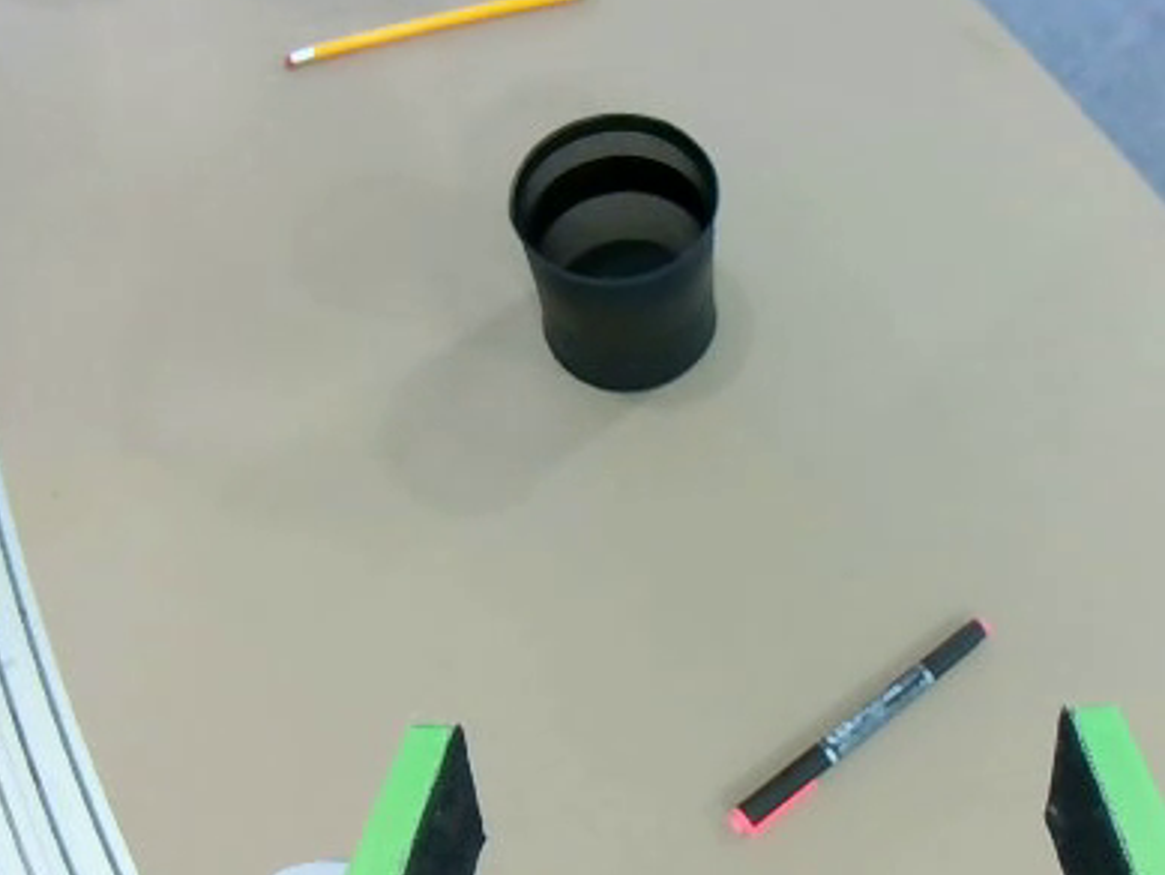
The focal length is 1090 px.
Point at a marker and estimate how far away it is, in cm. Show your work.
Pixel: (795, 780)
Edges: (735, 831), (988, 624)
Size in pixels = √((988 − 735)² + (831 − 624)²) = 327 px
Actual size ≈ 13.6 cm
Distance from the camera = focal length × actual size / size in pixels = 1090 × 13.6 / 327 = 45.3 cm
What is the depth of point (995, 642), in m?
0.453
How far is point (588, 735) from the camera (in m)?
0.433
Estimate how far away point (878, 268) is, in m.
0.522
